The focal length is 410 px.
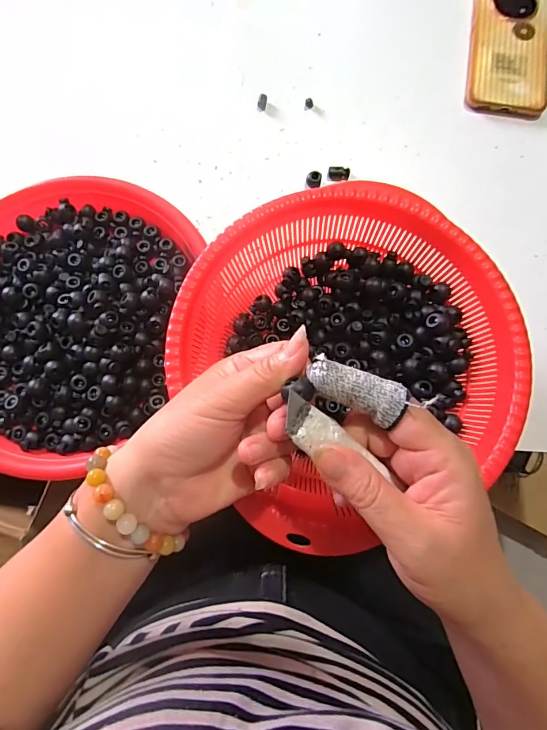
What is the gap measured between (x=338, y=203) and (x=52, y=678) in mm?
344

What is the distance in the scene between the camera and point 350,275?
1.074 feet

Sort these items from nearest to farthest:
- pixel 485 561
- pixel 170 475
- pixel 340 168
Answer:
pixel 485 561
pixel 170 475
pixel 340 168

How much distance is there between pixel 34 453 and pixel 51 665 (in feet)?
0.499

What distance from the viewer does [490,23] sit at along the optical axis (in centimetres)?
40.7

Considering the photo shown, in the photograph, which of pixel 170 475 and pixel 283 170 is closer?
pixel 170 475

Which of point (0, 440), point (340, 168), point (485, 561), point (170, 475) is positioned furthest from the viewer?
point (340, 168)

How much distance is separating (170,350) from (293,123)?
276mm

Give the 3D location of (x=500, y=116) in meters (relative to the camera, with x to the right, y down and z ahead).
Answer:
(0.227, -0.249, 0.401)

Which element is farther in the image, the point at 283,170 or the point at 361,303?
the point at 283,170

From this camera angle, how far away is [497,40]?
0.404 meters

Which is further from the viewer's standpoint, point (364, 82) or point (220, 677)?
point (364, 82)

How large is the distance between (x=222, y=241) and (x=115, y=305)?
115mm

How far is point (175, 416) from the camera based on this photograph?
210 millimetres

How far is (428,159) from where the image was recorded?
39.7 centimetres

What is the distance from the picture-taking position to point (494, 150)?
398 mm

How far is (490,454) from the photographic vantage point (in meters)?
0.262

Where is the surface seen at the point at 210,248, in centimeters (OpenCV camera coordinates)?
(-4.5, -8.3, 28.5)

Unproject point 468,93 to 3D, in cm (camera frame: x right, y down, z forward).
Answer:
(19.4, -27.2, 39.8)

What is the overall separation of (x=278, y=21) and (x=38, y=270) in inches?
14.08

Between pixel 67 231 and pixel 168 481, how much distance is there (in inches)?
10.41

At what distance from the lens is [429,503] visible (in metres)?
0.189

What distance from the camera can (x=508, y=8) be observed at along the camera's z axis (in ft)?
1.340
